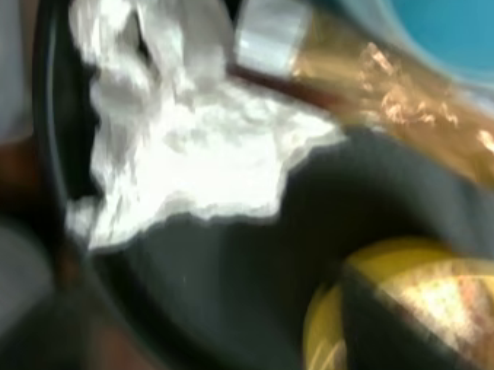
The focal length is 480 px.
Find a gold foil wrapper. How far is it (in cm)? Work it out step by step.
Location: (395, 96)
Opposite edges: (445, 164), (477, 101)
Span in pixels = √((477 − 445)² + (164 − 101)²) = 71 px
Real span ≈ 2.6 cm
Depth = focal length × real span ÷ span in pixels = 480 × 2.6 ÷ 71 = 17.6 cm
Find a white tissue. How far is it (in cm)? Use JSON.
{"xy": [204, 139], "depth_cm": 18.9}
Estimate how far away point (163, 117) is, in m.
0.182
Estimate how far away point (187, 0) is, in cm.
17.7
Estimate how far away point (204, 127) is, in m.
0.187
